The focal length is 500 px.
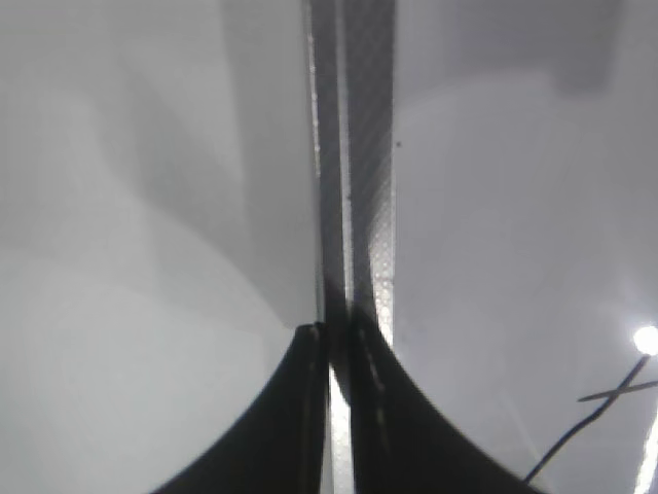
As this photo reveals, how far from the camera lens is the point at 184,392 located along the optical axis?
0.134 meters

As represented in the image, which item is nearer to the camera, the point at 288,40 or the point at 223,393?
the point at 288,40

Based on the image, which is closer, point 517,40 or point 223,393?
point 517,40

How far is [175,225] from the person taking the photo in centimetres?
11.6

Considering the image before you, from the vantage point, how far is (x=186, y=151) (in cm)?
10.9

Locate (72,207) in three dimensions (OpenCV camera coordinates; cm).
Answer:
(-5.7, -0.5, 11.3)

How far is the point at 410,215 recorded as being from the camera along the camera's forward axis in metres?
0.112

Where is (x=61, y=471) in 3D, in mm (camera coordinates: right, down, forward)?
(-75, 67, 142)

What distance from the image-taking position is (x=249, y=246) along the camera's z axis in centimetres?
11.9

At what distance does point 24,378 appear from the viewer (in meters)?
0.129

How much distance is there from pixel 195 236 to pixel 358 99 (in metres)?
0.048

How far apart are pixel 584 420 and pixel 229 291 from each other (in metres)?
0.100

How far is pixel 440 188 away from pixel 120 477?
0.392ft

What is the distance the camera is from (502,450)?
0.140 metres

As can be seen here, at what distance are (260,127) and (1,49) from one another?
0.165 ft

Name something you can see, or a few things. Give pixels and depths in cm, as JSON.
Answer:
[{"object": "frame rail", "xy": [355, 153], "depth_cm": 10.5}]

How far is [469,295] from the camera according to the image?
0.121 meters
